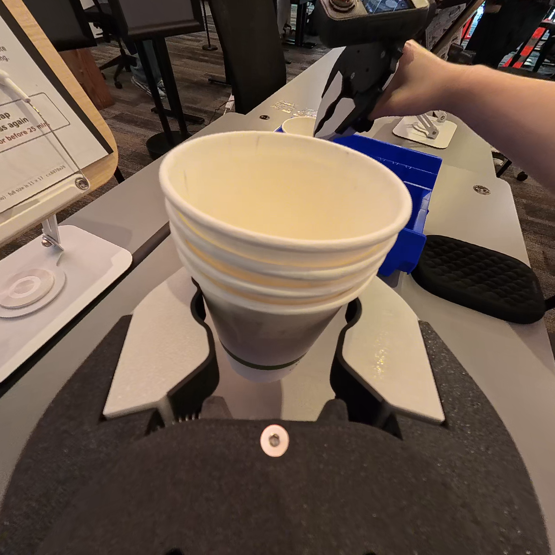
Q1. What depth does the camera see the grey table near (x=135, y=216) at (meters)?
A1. 0.417

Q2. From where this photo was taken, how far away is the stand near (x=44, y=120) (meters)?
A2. 0.221

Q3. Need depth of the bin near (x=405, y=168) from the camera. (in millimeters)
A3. 420

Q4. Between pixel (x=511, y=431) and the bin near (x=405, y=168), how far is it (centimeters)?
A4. 40.1

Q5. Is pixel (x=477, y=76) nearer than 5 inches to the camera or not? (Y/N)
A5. N

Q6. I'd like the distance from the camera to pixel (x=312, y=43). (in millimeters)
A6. 4106

